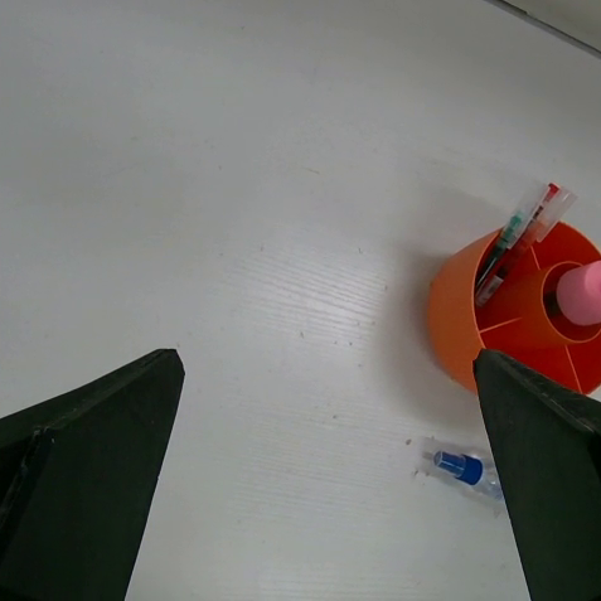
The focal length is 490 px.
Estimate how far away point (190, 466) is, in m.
0.37
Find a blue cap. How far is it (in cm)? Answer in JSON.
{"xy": [465, 468], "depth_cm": 41.5}
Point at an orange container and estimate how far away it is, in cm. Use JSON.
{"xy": [577, 355], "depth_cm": 42.3}
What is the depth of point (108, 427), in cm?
10.6
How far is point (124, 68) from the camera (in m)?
0.40
